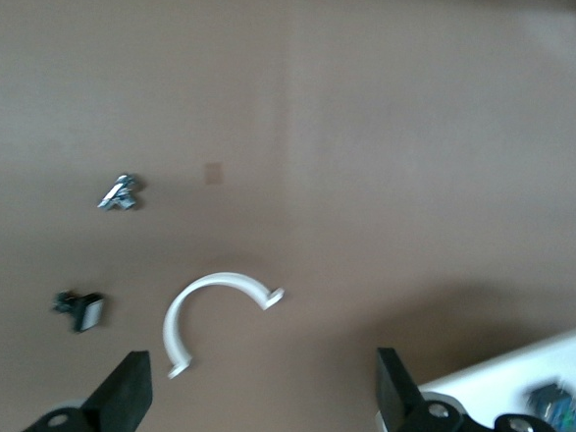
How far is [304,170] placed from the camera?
525 millimetres

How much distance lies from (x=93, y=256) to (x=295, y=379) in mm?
346

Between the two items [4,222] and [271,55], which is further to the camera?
[4,222]

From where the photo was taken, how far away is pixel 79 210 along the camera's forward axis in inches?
21.08

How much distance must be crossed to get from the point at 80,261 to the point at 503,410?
1.995 feet

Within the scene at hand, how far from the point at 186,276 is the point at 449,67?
463mm

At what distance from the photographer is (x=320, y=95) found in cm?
51.0

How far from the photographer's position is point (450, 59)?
1.646 ft

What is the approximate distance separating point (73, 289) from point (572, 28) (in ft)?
2.548

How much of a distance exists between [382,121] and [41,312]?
562 mm

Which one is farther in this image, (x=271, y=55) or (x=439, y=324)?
(x=439, y=324)

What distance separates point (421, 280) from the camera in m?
0.545

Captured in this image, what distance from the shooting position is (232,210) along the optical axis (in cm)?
53.3

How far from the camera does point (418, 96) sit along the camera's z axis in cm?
50.9

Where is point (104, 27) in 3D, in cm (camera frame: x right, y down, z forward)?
(-24.4, -25.0, 50.0)

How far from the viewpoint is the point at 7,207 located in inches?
21.10

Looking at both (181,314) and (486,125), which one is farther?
(181,314)

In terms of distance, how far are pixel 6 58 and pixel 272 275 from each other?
46.5cm

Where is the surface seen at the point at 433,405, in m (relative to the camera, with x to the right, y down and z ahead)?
(0.041, 0.053, 0.106)

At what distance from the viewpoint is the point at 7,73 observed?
50.9cm

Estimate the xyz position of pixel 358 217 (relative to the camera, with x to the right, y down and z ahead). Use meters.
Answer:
(0.099, 0.002, 0.533)
